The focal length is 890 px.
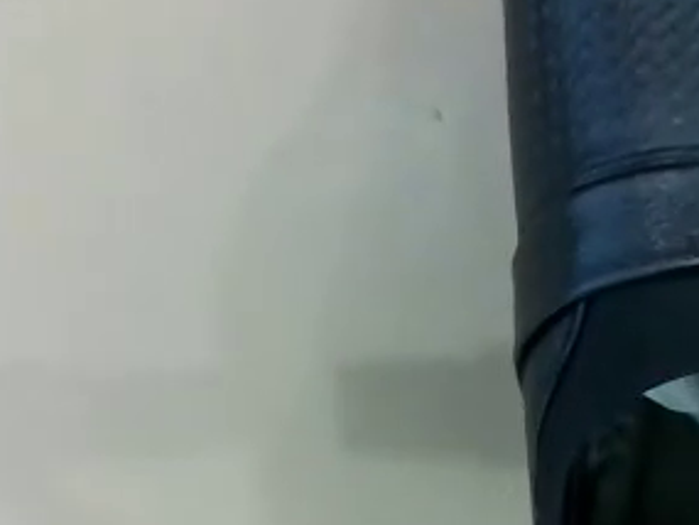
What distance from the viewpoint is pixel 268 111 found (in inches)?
9.66

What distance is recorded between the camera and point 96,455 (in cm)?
27.8

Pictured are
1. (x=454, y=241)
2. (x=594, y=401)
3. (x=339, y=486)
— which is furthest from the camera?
(x=339, y=486)

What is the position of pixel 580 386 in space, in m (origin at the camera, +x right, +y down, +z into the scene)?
(0.041, 0.022, 0.153)

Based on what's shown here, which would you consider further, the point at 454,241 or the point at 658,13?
the point at 454,241

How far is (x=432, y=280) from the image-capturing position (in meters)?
0.245

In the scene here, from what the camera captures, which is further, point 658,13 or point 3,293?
point 3,293

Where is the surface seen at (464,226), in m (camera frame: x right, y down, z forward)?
(0.031, -0.010, 0.241)

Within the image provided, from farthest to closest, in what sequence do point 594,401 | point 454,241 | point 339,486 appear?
1. point 339,486
2. point 454,241
3. point 594,401

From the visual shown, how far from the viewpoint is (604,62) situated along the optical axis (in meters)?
0.169

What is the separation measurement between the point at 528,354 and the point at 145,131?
0.136m

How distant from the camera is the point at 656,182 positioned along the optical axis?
6.08 inches

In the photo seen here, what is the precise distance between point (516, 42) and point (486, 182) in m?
0.054

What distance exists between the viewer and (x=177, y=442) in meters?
0.271

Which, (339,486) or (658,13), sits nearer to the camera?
(658,13)

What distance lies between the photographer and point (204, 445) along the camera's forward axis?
0.269 m

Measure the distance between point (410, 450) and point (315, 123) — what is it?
0.320 feet

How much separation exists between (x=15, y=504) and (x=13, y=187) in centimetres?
10.9

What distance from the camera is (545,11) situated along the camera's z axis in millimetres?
181

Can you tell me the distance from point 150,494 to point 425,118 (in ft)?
0.478

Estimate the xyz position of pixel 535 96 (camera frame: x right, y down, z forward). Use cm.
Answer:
(3.8, -3.5, 18.1)

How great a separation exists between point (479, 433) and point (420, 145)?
0.083 meters

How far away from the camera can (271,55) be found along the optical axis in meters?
0.242
